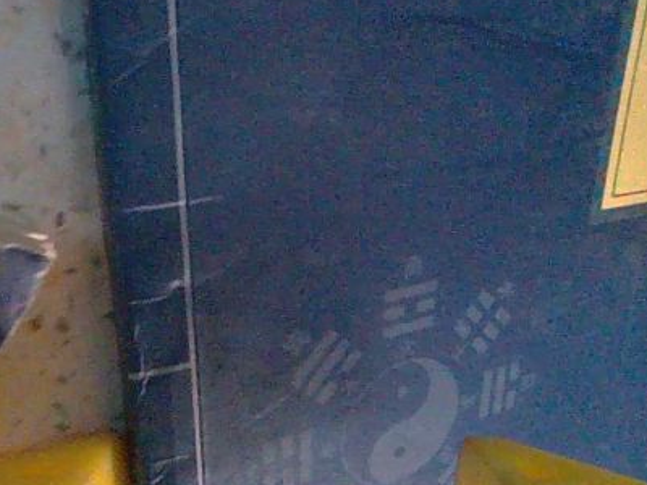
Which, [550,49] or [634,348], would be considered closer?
[550,49]

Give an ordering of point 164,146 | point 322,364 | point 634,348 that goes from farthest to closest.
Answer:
point 634,348 > point 322,364 > point 164,146

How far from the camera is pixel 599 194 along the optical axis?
0.377ft

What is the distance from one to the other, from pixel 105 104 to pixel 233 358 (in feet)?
0.130

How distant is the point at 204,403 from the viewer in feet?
0.295

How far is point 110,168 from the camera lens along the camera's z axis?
0.072 m

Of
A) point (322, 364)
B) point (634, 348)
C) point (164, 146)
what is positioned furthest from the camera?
point (634, 348)

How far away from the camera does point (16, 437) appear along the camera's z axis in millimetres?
83

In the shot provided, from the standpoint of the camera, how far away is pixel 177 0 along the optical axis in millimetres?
69

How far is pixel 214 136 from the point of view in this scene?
0.251 feet

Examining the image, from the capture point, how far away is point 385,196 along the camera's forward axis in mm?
92

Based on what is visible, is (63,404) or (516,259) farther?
(516,259)

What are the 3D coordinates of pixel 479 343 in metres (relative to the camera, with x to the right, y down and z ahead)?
(0.028, 0.018, 0.114)

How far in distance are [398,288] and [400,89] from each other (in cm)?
3.1

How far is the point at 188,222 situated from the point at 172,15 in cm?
2.5

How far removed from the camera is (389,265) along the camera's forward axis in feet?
0.318

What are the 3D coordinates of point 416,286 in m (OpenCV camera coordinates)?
(0.015, 0.007, 0.101)

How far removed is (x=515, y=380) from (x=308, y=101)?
0.072 metres

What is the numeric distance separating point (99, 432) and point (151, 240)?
0.099ft

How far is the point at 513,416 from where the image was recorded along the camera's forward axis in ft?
0.416

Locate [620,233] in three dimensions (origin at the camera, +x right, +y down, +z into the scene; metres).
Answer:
(0.056, -0.002, 0.122)

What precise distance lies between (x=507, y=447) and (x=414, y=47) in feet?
0.179
